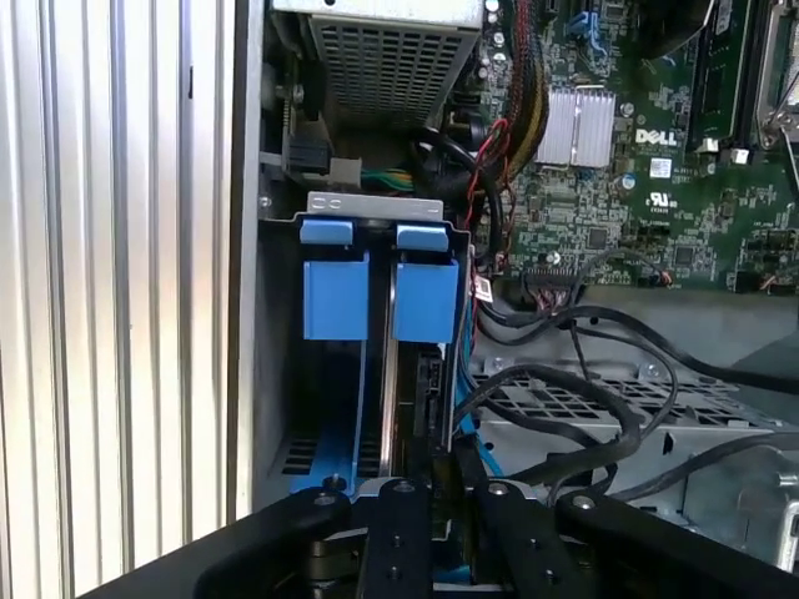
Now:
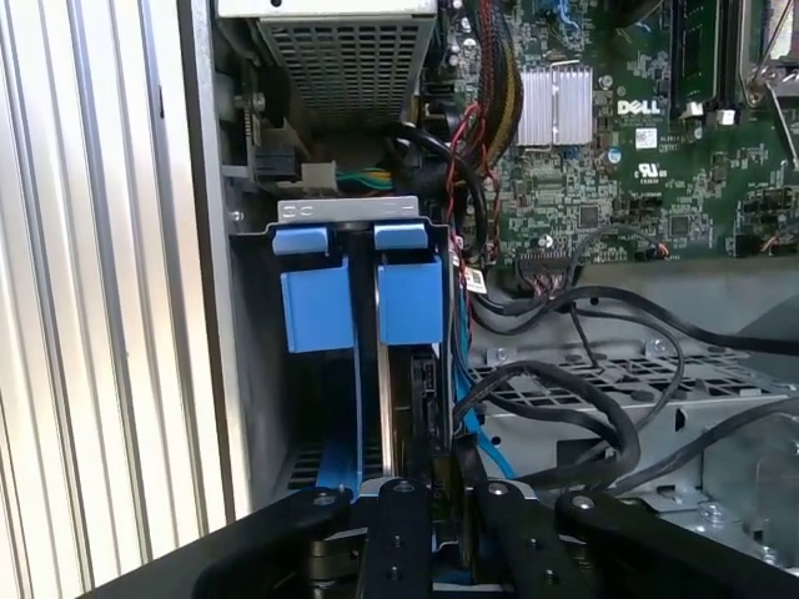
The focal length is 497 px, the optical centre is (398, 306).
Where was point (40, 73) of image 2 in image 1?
[75, 41]
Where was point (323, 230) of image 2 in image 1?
[349, 224]
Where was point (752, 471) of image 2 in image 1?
[733, 499]
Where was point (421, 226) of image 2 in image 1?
[443, 230]
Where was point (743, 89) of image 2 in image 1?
[758, 131]
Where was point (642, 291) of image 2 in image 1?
[641, 316]
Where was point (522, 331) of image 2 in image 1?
[522, 343]
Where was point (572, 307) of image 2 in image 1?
[572, 325]
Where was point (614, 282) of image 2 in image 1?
[616, 305]
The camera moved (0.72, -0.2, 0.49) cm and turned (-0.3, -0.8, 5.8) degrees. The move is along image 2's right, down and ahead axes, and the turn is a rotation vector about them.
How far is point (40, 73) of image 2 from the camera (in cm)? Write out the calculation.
Same point in image 1: (75, 41)
Lens distortion: small
With the camera's turn undone = (75, 41) rotated by (0.3, 0.8, -5.8) degrees = (59, 74)
Disparity in x = 59 - 40 = 19 px
Pixels from centre = 59 - 398 = -339 px
Depth = (focal length · move right - pixels from centre · move ahead) / disparity = (497 · 0.72 - (-339) · 0.49) / 19 = (357.84 - (-166.11)) / 19 = 523.95 / 19 = 27.6 cm
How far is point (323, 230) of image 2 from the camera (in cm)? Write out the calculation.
Same point in image 1: (349, 224)
Lens distortion: small
With the camera's turn undone = (349, 224) rotated by (0.3, 0.8, -5.8) degrees = (348, 226)
Disparity in x = 348 - 323 = 25 px
Pixels from centre = 348 - 398 = -50 px
Depth = (focal length · move right - pixels from centre · move ahead) / disparity = (497 · 0.72 - (-50) · 0.49) / 25 = (357.84 - (-24.5)) / 25 = 382.34 / 25 = 15.3 cm
